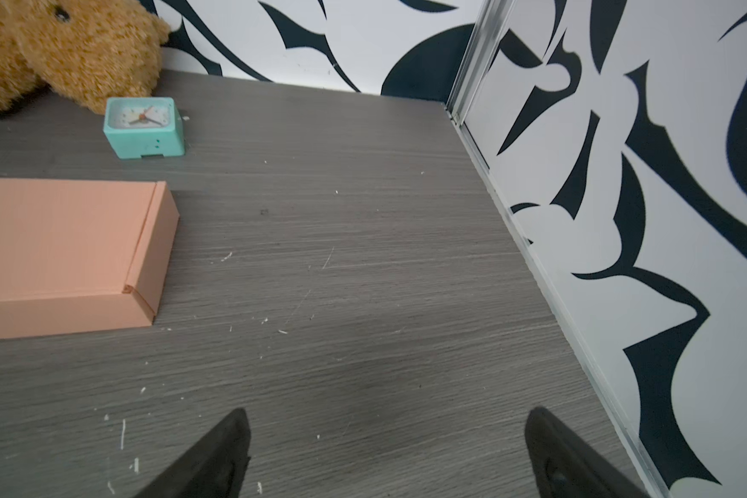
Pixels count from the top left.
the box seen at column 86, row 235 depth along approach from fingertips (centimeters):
13
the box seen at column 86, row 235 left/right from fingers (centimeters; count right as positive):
-22
